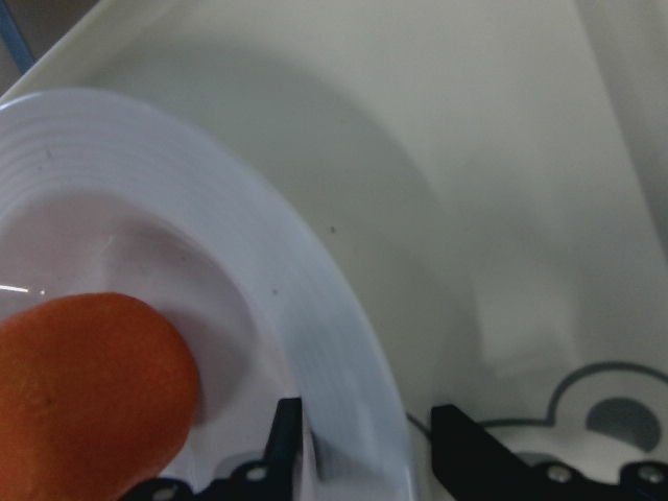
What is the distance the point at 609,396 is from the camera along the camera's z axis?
0.410ft

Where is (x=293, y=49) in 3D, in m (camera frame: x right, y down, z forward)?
(-0.013, -0.060, 0.144)

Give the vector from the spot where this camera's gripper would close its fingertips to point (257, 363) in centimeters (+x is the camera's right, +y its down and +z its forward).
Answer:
(-3.9, -1.8, 0.9)

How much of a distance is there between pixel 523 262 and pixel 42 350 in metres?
0.139

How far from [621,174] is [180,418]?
0.501ft

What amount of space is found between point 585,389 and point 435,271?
0.049 m

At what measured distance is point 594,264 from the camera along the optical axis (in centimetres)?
12.0

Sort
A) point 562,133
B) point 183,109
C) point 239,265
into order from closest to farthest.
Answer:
point 562,133 < point 239,265 < point 183,109

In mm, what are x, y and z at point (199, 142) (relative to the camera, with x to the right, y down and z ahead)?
(-39, -31, 140)

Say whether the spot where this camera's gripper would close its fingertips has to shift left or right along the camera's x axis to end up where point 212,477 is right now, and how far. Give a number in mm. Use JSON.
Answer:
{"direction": "left", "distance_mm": 44}

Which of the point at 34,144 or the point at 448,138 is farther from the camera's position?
the point at 34,144

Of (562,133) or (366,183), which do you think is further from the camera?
(366,183)

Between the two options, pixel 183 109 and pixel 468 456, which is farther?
pixel 183 109

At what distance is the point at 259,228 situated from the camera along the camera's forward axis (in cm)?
13.7

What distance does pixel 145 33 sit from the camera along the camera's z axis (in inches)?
6.48

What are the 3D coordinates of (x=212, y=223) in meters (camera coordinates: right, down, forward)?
(-0.036, -0.008, 0.141)

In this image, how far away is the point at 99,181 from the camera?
15.4 centimetres

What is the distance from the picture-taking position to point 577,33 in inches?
4.40

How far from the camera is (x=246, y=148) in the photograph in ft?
0.521

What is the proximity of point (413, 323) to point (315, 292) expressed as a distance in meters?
0.032

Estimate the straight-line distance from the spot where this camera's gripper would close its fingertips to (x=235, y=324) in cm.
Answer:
5.7

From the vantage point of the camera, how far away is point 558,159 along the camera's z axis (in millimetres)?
119

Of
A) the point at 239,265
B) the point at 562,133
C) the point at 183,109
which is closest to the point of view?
the point at 562,133

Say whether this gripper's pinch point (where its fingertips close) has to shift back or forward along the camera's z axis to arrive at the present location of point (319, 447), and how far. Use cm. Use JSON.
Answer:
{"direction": "back", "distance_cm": 2.0}

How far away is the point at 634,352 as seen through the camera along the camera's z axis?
12.0cm

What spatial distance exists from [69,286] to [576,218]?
0.588 feet
